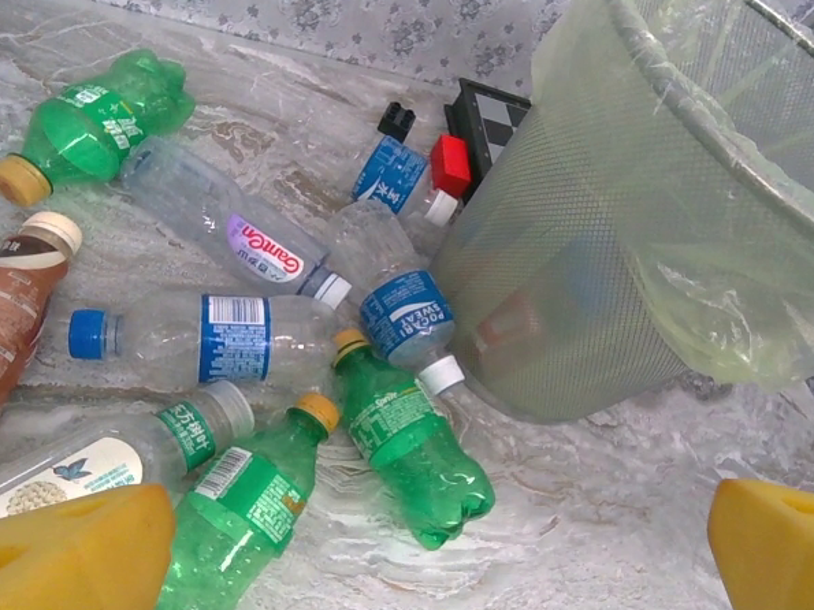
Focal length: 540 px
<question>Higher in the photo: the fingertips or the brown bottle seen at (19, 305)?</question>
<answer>the brown bottle seen at (19, 305)</answer>
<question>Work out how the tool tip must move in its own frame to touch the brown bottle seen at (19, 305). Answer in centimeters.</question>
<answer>23.2 left / 5.3 down / 19.7 forward</answer>
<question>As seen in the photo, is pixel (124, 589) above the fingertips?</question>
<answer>no</answer>
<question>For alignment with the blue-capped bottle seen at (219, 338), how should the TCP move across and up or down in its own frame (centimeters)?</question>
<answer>13.3 left / 8.5 down</answer>
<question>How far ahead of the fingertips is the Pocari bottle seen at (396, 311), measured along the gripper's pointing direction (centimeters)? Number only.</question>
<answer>28.9</answer>
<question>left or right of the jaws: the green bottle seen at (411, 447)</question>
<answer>left</answer>
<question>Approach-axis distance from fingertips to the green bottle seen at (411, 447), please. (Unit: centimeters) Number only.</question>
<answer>20.7</answer>
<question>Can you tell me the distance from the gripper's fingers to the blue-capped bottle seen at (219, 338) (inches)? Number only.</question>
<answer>10.6</answer>
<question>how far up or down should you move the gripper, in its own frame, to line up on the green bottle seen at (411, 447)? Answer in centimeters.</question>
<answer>15.8 down</answer>
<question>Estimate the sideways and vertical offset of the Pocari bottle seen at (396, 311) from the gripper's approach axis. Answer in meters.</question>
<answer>0.030 left / 0.099 down</answer>
